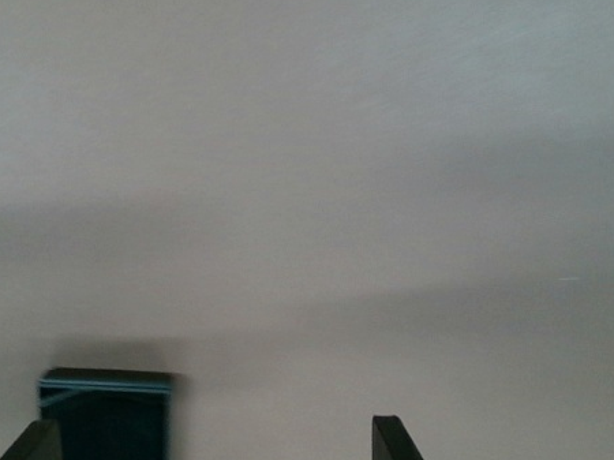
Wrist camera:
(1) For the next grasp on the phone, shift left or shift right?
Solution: Left.
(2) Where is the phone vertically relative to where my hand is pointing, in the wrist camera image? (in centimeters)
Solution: 7.0 centimeters down.
